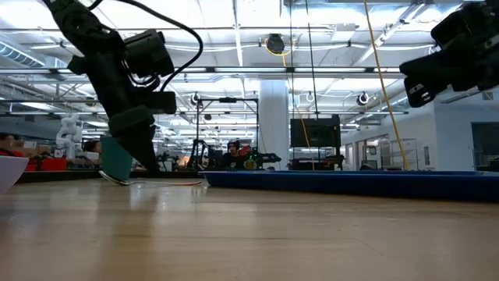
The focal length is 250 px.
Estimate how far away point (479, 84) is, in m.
0.347
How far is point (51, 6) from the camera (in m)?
0.395
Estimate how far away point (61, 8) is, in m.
0.389
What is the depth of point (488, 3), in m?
0.332
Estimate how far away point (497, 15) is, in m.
0.293
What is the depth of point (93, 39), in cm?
39.3
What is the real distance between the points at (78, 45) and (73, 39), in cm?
1.2
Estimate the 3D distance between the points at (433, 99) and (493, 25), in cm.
11.4
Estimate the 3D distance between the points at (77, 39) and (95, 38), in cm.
2.5
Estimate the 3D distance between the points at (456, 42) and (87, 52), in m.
0.542
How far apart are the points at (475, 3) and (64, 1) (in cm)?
59.9
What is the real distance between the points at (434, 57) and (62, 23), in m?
0.533
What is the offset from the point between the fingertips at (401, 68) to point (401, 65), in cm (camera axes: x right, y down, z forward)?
-0.1, -0.2, -0.3
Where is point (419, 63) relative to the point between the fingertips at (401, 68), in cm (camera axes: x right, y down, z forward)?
2.0, -0.4, -0.7
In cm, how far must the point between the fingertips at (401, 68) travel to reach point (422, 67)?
2.5
